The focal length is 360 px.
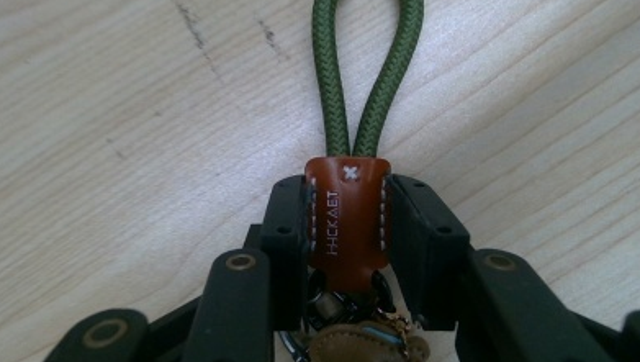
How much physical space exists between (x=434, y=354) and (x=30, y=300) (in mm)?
131

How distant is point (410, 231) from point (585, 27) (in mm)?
91

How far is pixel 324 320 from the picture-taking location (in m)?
0.089

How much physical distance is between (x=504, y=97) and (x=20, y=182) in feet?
0.528

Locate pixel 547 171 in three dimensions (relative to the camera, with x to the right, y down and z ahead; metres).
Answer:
(0.070, -0.003, 0.111)

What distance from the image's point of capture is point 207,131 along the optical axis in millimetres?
115

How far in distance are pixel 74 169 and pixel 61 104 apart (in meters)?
0.022

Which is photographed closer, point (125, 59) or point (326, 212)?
point (326, 212)

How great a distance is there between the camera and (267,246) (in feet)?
0.234

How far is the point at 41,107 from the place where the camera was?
0.382 ft

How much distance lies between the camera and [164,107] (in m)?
0.115

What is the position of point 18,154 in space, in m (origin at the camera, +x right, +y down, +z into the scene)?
(-0.102, -0.009, 0.117)

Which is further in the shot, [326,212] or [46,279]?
[46,279]

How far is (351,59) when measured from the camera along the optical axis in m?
0.113

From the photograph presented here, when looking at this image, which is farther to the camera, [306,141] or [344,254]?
[306,141]

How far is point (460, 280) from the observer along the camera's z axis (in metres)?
0.073

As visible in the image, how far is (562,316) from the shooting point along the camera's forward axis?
5.7cm

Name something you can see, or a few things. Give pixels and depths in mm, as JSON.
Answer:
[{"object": "tan charm", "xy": [365, 352], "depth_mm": 80}, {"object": "brown leather tag", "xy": [347, 235], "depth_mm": 89}]
